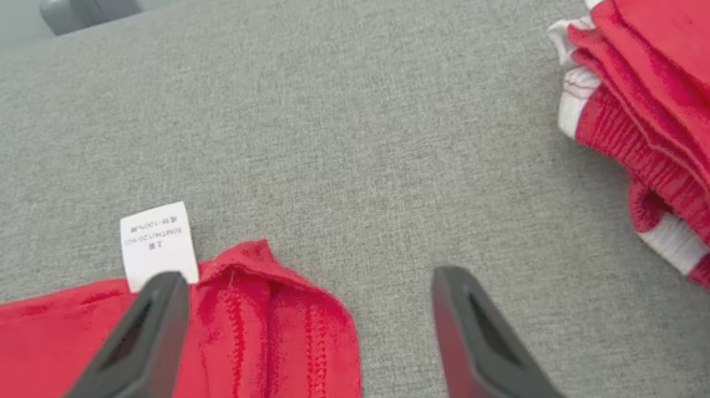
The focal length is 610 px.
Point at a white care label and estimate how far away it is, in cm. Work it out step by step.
Position in the image: (158, 244)
Endpoints: (122, 255), (193, 241)
Span in pixels = sqrt((193 - 122)**2 + (255 - 241)**2) = 72 px
Actual span ~ 2.8 cm
Depth = focal length * actual span / span in pixels = 610 * 2.8 / 72 = 23.7 cm
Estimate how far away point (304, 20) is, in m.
0.324
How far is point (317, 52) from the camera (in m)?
0.301
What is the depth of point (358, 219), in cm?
23.6
